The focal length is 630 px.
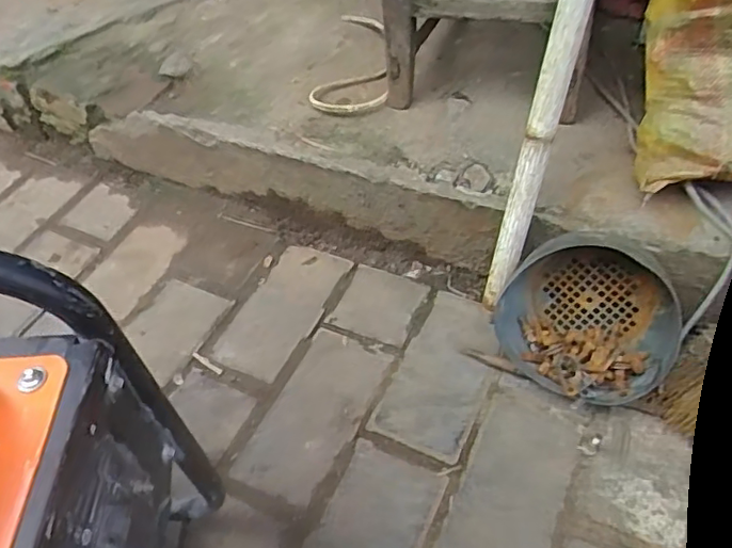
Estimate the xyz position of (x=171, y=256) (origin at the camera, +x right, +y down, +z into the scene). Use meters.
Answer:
(-0.314, -0.028, 1.012)

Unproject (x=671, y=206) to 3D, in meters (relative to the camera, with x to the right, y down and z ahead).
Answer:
(0.368, -0.082, 0.756)

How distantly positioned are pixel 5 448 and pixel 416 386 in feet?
1.744

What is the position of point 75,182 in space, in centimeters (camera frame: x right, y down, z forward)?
(-52.8, -16.6, 114.0)

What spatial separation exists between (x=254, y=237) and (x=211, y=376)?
0.254 metres

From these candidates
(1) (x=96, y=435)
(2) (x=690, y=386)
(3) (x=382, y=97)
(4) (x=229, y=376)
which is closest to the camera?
(1) (x=96, y=435)

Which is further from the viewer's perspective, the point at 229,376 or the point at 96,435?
the point at 229,376

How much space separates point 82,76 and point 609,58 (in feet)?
2.929

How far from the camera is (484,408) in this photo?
0.778 m

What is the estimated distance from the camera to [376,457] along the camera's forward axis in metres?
0.749

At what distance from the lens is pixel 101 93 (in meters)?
1.058

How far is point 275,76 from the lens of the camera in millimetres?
1031

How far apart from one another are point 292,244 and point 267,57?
1.116ft

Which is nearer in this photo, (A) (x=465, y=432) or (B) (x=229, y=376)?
(A) (x=465, y=432)

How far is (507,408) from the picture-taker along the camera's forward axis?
2.559ft

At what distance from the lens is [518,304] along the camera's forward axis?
2.708 ft

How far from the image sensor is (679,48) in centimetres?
70.9

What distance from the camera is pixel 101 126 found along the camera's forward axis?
3.517 feet

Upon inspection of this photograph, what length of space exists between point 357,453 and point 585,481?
0.264m

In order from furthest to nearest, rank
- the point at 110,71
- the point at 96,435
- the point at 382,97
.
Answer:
the point at 110,71 → the point at 382,97 → the point at 96,435

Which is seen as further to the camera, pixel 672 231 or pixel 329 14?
pixel 329 14

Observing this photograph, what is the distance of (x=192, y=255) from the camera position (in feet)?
3.274

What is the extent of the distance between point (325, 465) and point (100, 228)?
0.588 m
